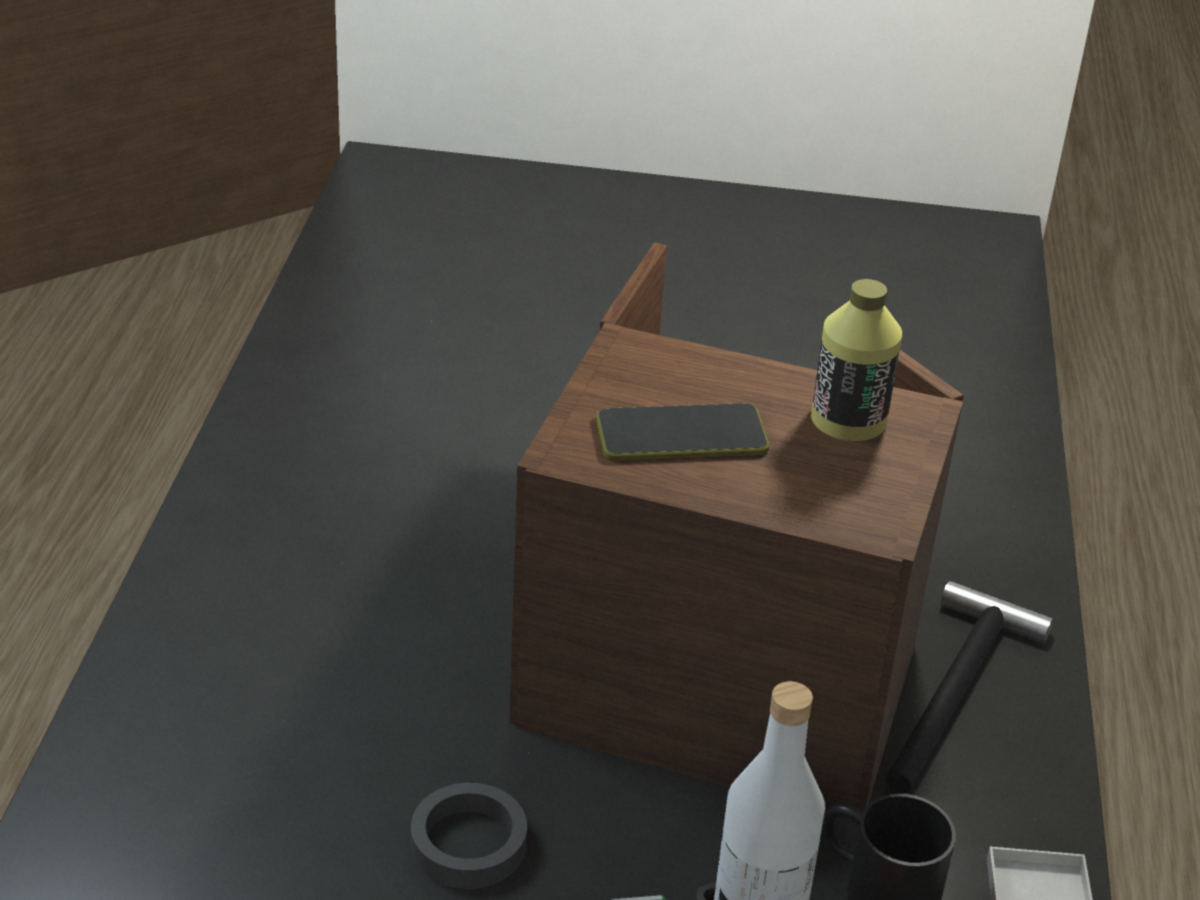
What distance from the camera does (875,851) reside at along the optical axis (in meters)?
1.606

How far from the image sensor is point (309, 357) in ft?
7.537

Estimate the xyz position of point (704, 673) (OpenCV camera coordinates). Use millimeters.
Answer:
(92, 197, 1705)

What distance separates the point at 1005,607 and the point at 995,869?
332 mm

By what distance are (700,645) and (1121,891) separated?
4.349 ft

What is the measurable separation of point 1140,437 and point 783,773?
2.362m

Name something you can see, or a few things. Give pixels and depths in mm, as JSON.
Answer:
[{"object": "bottle", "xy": [857, 366], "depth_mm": 1650}]

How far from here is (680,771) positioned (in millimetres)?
1784

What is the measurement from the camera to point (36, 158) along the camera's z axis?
12.243ft

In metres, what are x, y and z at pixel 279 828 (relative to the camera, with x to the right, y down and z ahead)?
(-0.283, 0.334, 1.707)

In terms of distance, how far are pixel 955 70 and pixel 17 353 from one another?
1.962 m

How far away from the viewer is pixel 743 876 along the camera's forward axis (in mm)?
1516

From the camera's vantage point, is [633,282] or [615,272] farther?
[615,272]

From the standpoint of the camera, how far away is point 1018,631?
1952 mm

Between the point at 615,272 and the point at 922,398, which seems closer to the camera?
the point at 922,398

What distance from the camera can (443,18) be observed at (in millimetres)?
2606

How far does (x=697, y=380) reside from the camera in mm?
1760

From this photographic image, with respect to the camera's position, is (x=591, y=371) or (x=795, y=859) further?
(x=591, y=371)
